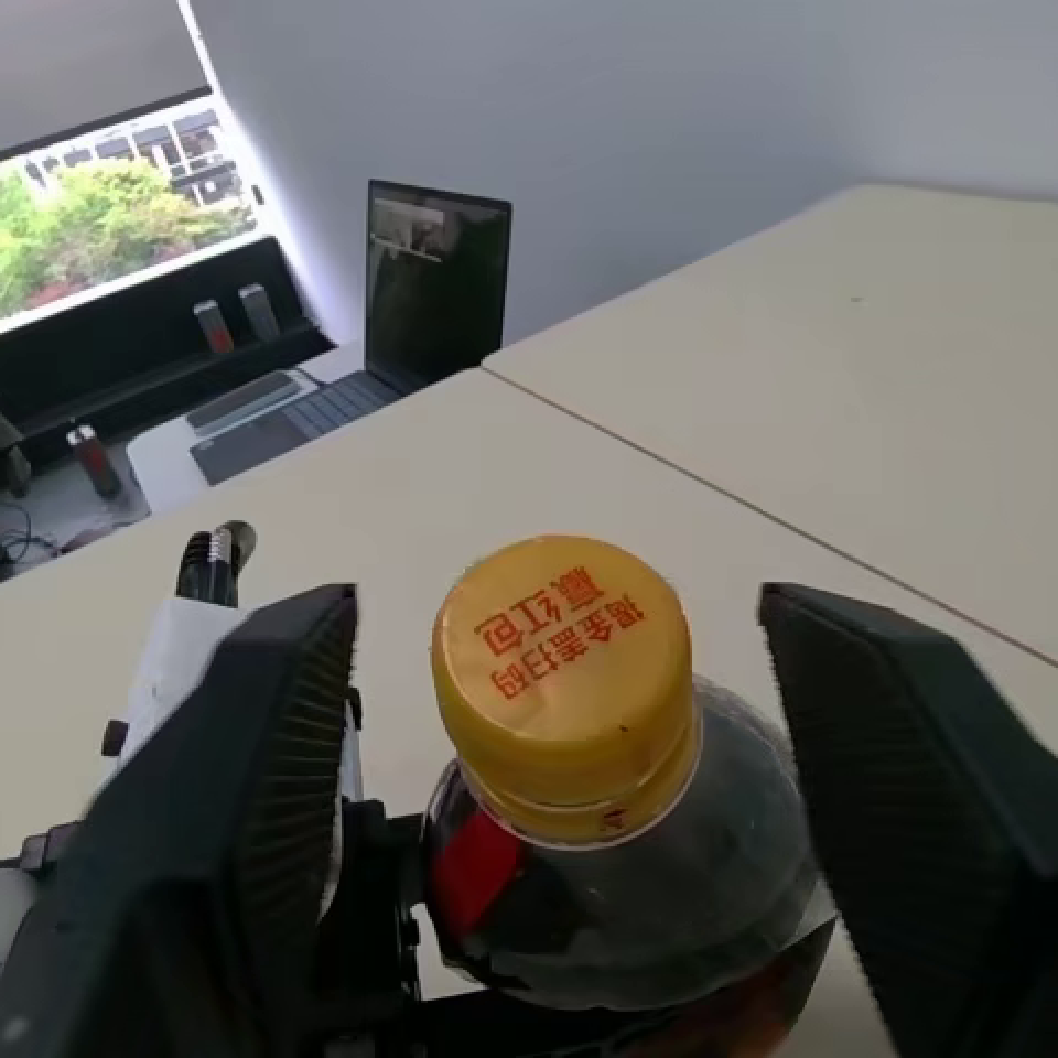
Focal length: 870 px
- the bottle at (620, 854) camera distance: 10.9 centimetres
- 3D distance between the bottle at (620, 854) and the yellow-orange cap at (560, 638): 3.6 centimetres
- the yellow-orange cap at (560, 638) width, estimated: 2.6 centimetres
